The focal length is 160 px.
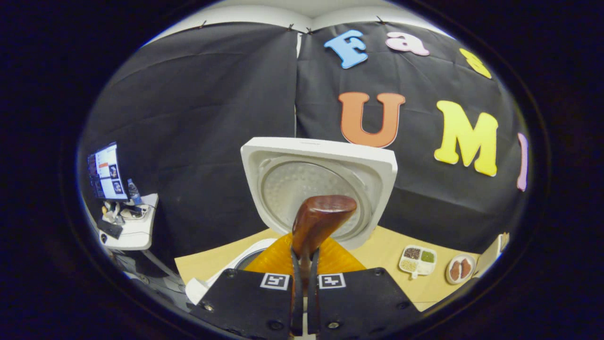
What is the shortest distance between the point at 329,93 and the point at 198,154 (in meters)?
0.75

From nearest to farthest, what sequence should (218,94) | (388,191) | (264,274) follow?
(264,274), (388,191), (218,94)

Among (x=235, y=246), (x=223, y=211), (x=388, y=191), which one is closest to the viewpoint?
(x=388, y=191)

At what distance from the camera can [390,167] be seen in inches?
5.35

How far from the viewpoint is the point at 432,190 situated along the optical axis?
451 millimetres

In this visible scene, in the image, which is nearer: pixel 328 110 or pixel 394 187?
pixel 394 187

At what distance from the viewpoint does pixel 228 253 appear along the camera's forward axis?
37.8cm

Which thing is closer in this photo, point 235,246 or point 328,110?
point 235,246

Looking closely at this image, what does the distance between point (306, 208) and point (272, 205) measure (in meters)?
0.17

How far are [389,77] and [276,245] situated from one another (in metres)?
0.82

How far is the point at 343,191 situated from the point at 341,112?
633 millimetres

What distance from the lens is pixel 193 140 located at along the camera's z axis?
1.862ft

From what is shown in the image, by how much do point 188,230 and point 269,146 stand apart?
84.0cm

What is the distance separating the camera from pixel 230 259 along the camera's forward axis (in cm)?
35.5

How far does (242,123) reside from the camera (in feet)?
2.34

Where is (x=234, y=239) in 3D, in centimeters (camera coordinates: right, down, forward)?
(-44.0, 47.1, 80.8)

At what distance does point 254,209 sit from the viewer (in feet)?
2.87

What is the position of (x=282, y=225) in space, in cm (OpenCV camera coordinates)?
(-3.7, 10.6, 25.6)

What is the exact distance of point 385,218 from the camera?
60.4 centimetres

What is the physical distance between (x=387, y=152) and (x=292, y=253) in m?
0.15

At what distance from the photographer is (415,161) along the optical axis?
0.50 m

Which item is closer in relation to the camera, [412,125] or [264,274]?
[264,274]

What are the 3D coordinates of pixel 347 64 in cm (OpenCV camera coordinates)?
(23.5, -65.9, 58.0)
